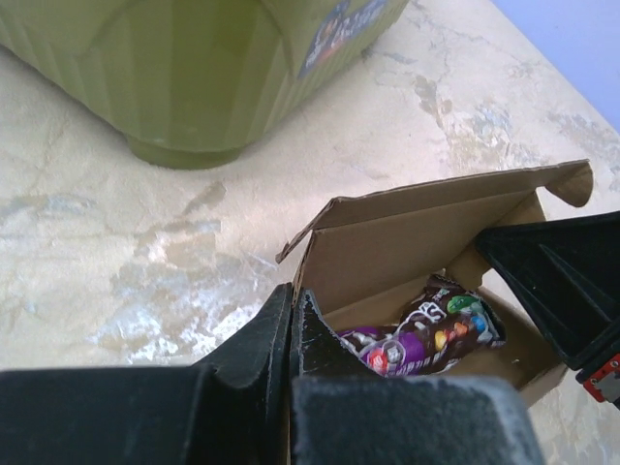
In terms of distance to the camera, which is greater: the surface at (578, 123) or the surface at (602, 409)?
the surface at (578, 123)
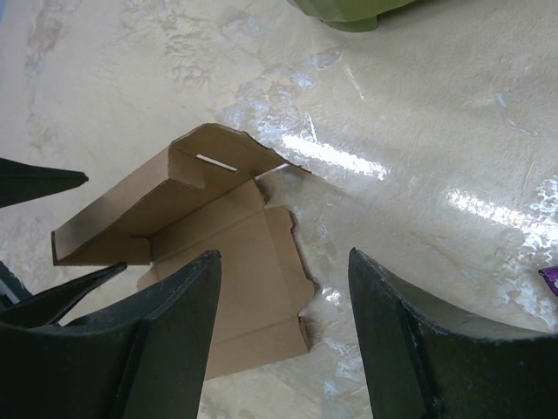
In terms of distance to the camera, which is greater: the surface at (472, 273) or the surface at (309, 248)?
the surface at (309, 248)
